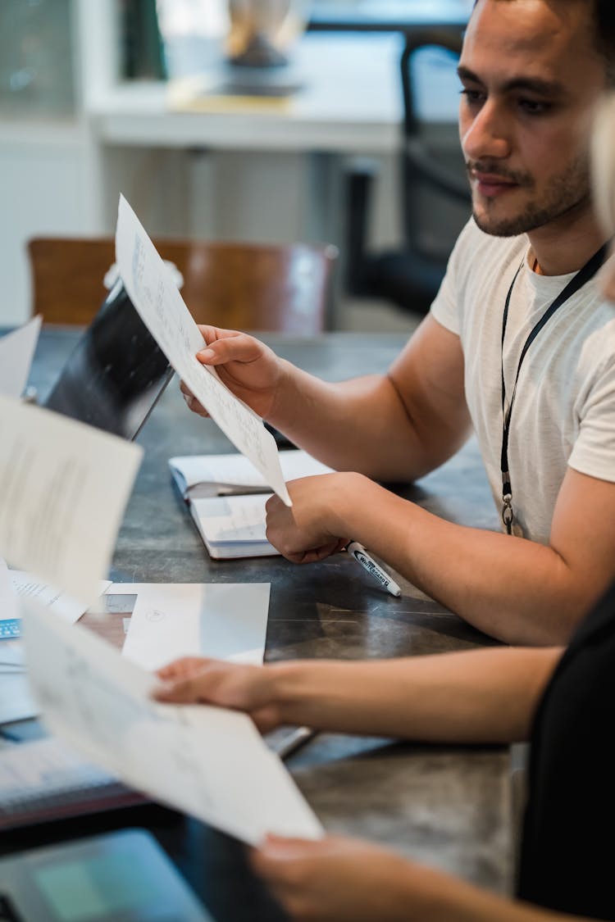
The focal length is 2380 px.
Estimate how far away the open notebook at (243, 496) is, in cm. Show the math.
Opposite edges: (174, 480), (330, 471)
True size ≈ 17.7 cm
Size in the image = √((330 - 174)² + (480 - 471)²) = 156 px
Distance from the camera = focal length · true size / size in the image = 2380 · 17.7 / 156 = 270.0 cm
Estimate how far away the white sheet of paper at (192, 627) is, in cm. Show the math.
Opposite edges: (128, 627), (267, 625)
True size ≈ 14.0 cm
Size in the image = √((267 - 128)² + (627 - 625)²) = 139 px
Distance from the camera = focal length · true size / size in the image = 2380 · 14.0 / 139 = 239.7 cm
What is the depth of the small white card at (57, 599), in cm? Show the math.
Opposite edges: (10, 574), (111, 585)
True size ≈ 10.3 cm
Size in the image = √((111 - 10)² + (585 - 574)²) = 102 px
Distance from the camera = focal length · true size / size in the image = 2380 · 10.3 / 102 = 240.3 cm
